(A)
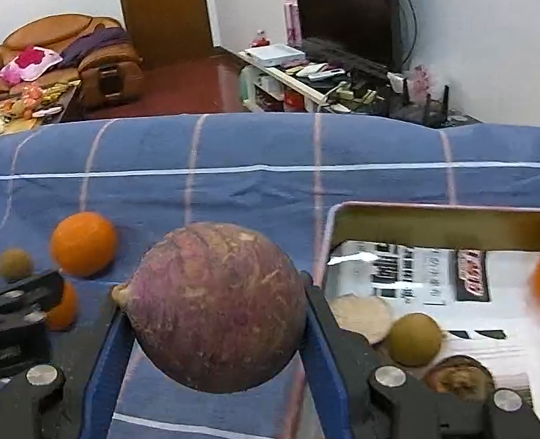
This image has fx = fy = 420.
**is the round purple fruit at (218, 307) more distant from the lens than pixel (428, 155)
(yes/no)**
No.

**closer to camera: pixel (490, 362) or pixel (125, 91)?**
Pixel (490, 362) is in front.

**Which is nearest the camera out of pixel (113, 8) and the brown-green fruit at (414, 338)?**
The brown-green fruit at (414, 338) is nearer the lens.

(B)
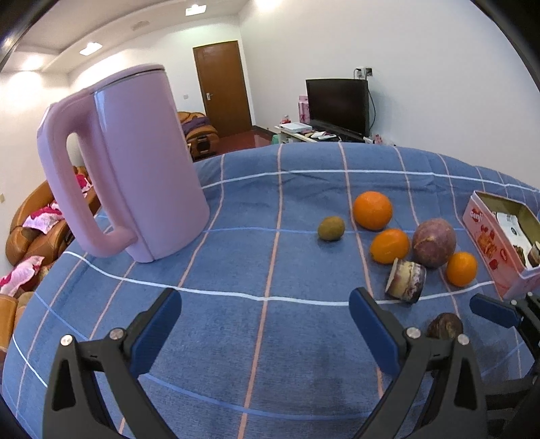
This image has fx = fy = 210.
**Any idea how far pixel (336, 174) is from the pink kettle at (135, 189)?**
About 0.239 m.

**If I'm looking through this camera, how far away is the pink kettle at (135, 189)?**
I'd say 0.175 m.

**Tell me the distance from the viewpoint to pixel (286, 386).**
Depth: 0.108 m.

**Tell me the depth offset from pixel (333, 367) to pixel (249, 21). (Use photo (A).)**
It's 3.038 m deeper.

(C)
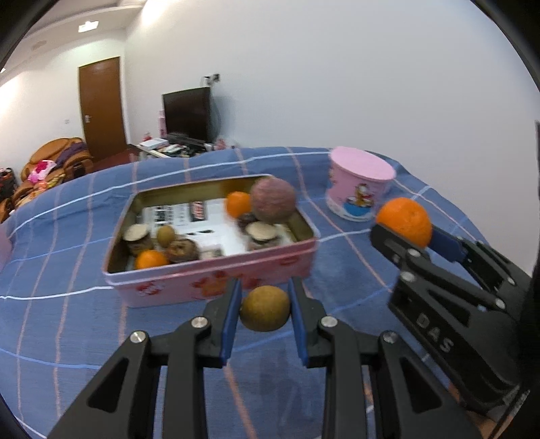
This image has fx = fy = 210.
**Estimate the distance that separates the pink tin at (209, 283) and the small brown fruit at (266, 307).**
It comes to 0.086 m.

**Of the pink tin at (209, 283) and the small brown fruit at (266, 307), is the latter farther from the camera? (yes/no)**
No.

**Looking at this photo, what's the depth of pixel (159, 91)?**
1.838 m.

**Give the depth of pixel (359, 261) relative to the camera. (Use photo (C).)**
About 0.224 m from the camera.

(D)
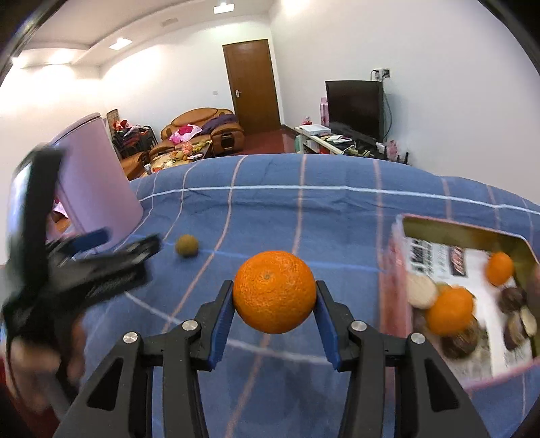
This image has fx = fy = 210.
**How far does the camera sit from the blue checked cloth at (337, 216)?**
Estimated at 0.214 m.

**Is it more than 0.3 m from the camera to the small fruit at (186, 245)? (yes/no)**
No.

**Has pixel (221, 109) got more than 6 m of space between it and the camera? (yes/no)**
No.

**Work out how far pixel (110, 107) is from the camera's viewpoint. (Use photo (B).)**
The camera is 0.121 m from pixel (110, 107).

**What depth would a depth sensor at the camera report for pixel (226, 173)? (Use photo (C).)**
Estimated at 0.308 m.

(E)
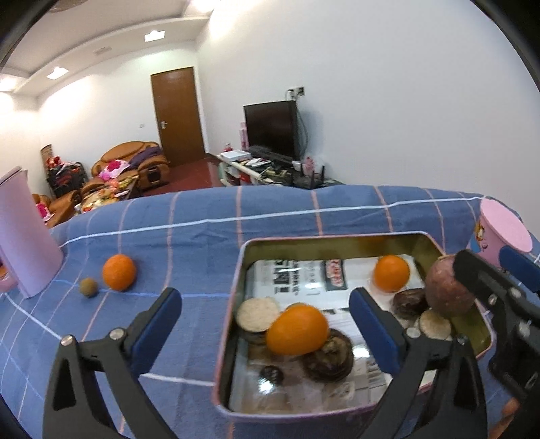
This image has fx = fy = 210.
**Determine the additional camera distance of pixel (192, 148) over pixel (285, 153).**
My estimate is 2.383 m.

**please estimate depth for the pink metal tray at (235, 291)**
Around 0.145 m.

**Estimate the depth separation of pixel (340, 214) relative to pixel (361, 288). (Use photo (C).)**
Something like 0.105 m.

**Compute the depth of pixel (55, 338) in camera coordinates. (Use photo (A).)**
0.212 m or so.

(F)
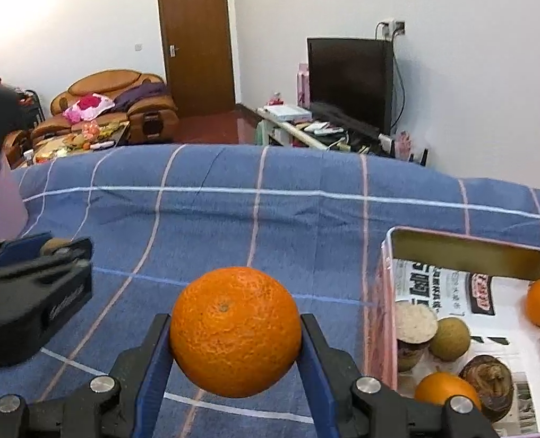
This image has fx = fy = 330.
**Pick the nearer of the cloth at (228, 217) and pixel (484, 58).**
That's the cloth at (228, 217).

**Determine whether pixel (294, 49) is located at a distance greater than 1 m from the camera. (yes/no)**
Yes.

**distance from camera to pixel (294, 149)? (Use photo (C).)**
I'd say 0.351 m.

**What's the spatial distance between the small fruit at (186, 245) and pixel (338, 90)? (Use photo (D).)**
The distance is about 1.831 m.

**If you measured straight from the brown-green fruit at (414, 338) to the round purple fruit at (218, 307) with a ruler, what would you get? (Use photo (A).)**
0.124 m or so.

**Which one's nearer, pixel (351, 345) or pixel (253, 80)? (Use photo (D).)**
It looks like pixel (351, 345) is nearer.

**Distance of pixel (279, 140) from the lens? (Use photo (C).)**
Estimated at 1.191 m.

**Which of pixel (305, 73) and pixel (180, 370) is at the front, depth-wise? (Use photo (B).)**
Pixel (180, 370) is the nearer one.

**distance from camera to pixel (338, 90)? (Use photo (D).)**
Looks like 1.403 m.

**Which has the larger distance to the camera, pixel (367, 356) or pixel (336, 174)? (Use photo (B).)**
My answer is pixel (336, 174).

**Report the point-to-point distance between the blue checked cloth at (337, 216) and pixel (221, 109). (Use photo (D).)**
About 3.854 m, straight-line.

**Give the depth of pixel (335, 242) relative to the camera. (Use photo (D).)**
Roughly 0.208 m from the viewpoint.

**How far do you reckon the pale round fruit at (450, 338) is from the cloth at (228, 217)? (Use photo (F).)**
They're about 0.191 m apart.

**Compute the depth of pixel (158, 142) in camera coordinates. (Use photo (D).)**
I'd estimate 3.476 m.

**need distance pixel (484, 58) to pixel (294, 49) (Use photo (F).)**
1.811 m

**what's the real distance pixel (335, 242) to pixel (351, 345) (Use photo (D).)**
Looks like 0.149 m.

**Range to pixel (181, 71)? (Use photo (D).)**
The camera is 2.783 m from pixel (181, 71).

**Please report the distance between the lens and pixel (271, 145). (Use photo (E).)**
Roughly 1.615 m from the viewpoint.

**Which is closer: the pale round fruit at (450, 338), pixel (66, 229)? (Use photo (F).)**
I'd say the pale round fruit at (450, 338).

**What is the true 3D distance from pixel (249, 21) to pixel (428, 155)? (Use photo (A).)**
I'd say 3.273 m.

